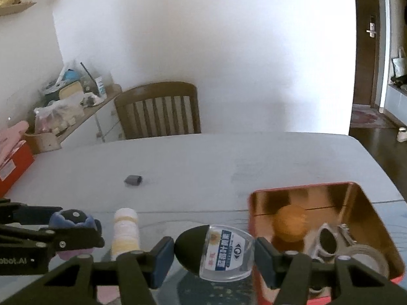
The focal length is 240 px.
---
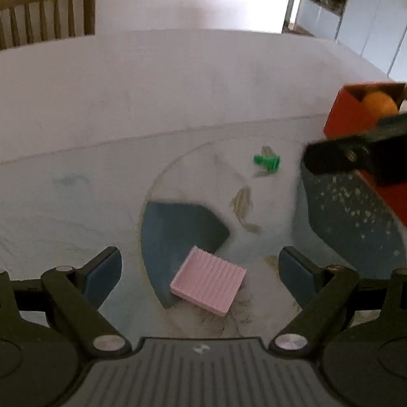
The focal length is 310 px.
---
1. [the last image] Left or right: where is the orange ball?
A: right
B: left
A
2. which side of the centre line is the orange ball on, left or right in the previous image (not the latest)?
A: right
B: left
A
